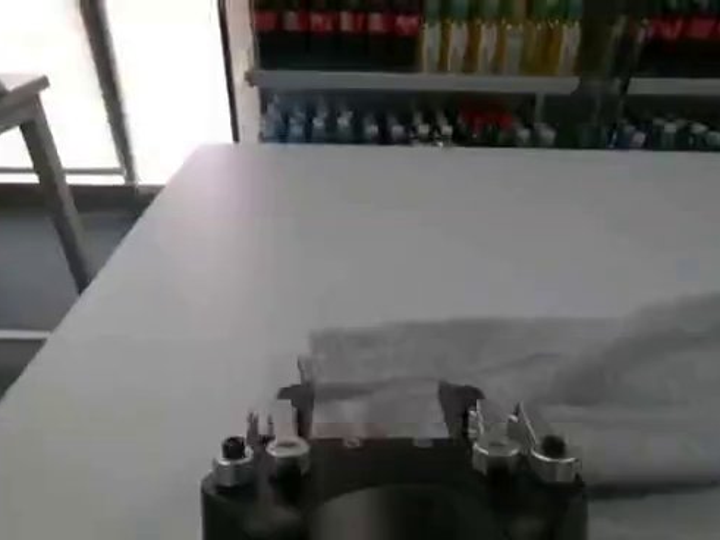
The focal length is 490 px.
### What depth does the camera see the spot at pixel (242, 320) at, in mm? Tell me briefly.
In this image, the depth of the spot at pixel (242, 320) is roughly 335 mm.

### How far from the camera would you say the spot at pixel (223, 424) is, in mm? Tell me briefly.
From where the picture was taken, the spot at pixel (223, 424) is about 261 mm away.

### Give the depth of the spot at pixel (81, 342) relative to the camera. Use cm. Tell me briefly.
The estimated depth of the spot at pixel (81, 342) from the camera is 31 cm.

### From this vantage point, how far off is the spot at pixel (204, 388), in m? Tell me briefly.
The camera is separated from the spot at pixel (204, 388) by 0.28 m.

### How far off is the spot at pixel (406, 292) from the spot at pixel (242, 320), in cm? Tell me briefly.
The spot at pixel (242, 320) and the spot at pixel (406, 292) are 12 cm apart.

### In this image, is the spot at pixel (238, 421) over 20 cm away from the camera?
Yes

